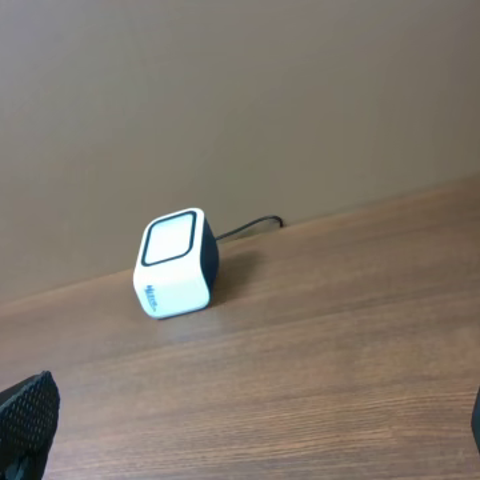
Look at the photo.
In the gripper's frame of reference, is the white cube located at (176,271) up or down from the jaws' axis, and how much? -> down: 172 mm
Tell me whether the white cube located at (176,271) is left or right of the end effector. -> left
